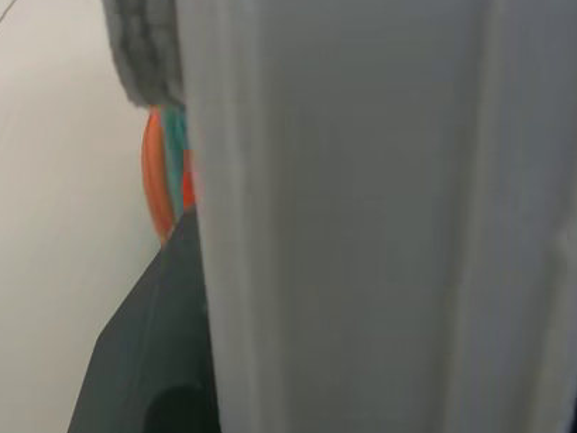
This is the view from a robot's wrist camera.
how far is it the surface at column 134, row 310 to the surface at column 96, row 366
About 0.3 in.

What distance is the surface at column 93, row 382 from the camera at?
About 2.4 in.

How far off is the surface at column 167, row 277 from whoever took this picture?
About 2.7 in.

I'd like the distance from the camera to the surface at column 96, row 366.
About 2.4 in.

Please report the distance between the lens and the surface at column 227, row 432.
About 2.4 in.

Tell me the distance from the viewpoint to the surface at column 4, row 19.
About 19.2 in.

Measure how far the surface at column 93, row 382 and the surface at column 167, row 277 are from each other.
About 0.6 in.

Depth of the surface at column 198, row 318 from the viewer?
About 2.5 in.

